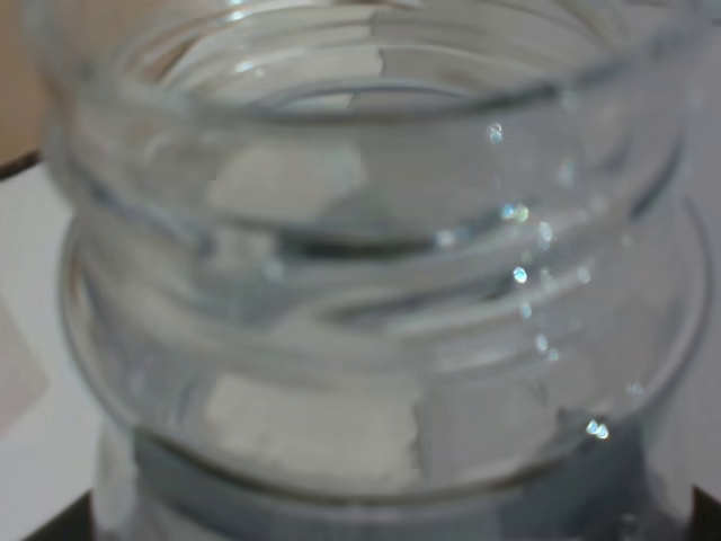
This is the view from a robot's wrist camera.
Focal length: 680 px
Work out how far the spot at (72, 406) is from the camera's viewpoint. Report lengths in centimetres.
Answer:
Roughly 23.9 centimetres.
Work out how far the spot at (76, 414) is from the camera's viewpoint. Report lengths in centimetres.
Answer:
Roughly 24.1 centimetres.
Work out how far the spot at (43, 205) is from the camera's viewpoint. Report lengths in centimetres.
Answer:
Roughly 21.2 centimetres.
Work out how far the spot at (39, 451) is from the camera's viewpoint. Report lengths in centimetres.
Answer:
Roughly 23.5 centimetres.
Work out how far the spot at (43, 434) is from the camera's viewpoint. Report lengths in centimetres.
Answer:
Roughly 23.4 centimetres.
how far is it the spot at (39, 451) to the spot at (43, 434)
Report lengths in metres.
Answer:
0.006 metres
